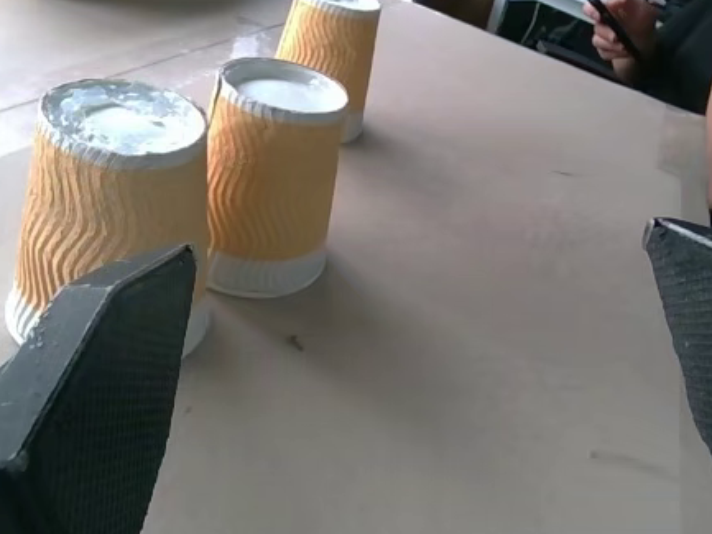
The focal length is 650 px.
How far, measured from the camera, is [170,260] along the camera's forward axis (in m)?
0.087

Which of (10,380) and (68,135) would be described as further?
(68,135)

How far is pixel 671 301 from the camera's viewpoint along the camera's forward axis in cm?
9.7

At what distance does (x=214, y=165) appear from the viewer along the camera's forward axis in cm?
25.5

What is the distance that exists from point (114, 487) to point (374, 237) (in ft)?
0.896

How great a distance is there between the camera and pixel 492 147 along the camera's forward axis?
473 mm

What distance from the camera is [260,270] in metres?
0.275

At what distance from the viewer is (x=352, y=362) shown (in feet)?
0.870

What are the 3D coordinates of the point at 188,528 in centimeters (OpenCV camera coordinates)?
(-4.8, 7.5, 19.3)

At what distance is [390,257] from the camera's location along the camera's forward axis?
331 mm

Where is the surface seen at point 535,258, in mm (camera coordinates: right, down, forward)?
(101, -5, 365)

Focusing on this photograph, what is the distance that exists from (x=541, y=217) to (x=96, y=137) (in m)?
0.287

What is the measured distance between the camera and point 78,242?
204mm

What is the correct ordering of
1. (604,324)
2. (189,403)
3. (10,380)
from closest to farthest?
(10,380)
(189,403)
(604,324)

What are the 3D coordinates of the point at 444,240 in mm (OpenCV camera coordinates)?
(49, -15, 356)

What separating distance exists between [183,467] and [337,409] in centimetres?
6.0

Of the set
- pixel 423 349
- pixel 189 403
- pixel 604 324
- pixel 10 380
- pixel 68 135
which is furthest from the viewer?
pixel 604 324

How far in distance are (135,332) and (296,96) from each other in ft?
0.650

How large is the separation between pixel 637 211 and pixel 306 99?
0.290m

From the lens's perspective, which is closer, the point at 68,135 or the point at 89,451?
the point at 89,451

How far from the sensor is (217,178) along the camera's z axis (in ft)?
0.839

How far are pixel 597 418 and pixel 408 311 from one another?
9.2 centimetres

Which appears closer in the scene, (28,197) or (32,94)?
(28,197)
